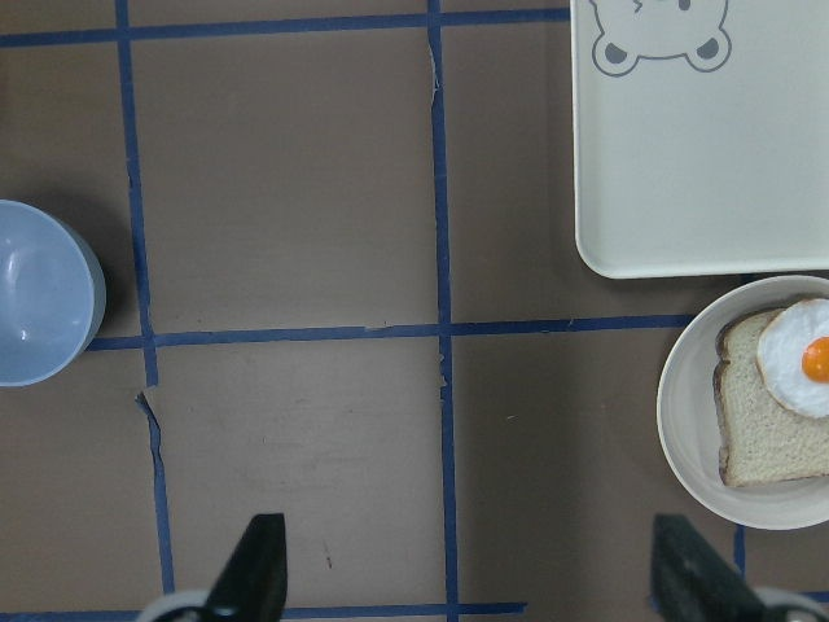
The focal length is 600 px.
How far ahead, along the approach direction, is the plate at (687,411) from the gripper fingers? 0.316 metres
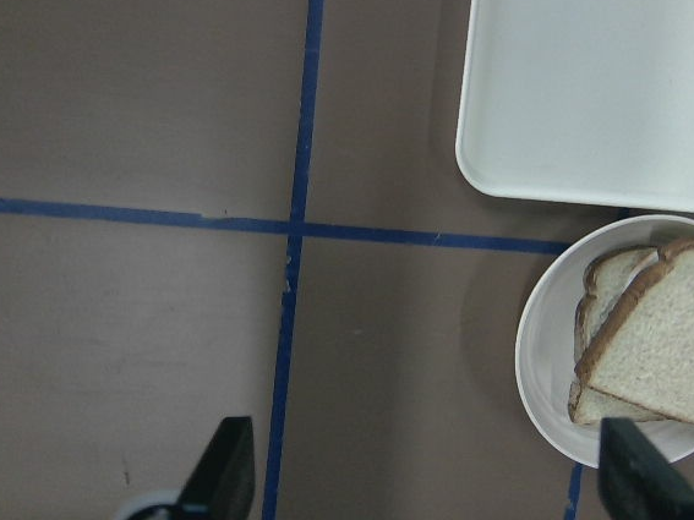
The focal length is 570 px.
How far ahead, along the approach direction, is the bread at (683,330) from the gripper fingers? 0.221 metres
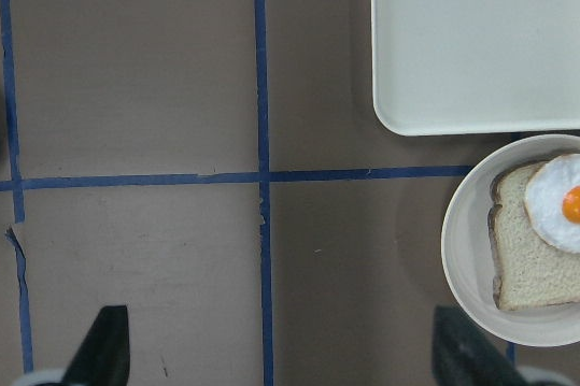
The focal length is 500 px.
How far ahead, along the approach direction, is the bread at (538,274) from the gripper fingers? 0.295 metres
